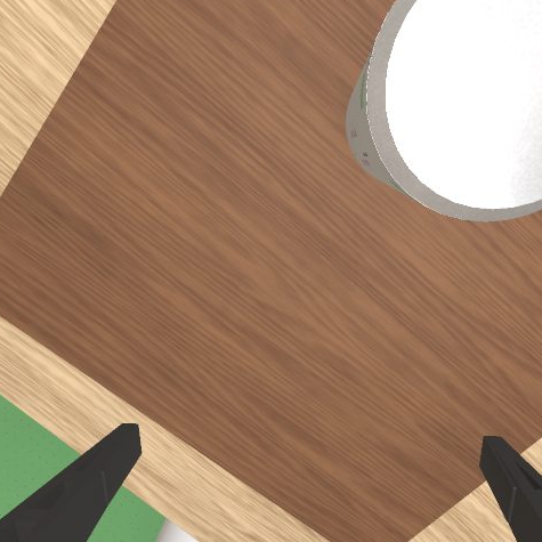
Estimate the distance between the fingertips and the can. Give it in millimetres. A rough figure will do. About 102 millimeters straight-line.
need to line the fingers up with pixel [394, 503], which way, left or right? Confirmed: right.
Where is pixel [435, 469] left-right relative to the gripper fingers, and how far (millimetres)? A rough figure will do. 82 millimeters to the right, roughly.
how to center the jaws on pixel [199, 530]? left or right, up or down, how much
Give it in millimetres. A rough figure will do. Move 92 millimeters to the left and 195 millimeters down to align with pixel [199, 530].
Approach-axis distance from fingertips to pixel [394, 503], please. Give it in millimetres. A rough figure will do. Approximately 140 millimeters.
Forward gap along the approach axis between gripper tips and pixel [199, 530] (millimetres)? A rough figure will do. Something like 140 millimeters.
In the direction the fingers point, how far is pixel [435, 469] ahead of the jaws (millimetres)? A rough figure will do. Around 139 millimeters to go.
